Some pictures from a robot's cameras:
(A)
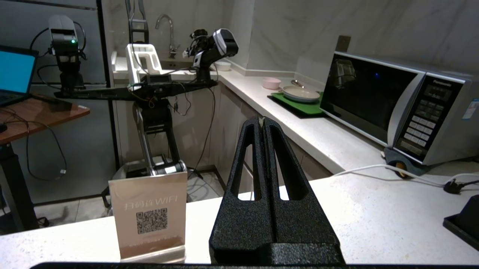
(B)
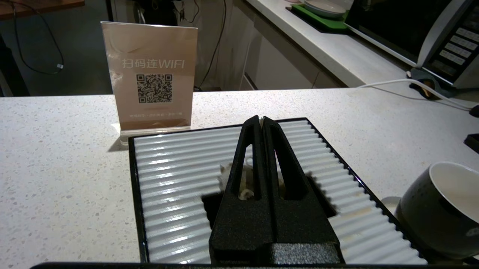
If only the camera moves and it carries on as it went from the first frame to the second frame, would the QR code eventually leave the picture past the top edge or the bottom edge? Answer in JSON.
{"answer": "the top edge"}
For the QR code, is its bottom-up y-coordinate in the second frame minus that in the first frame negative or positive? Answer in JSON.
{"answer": "positive"}
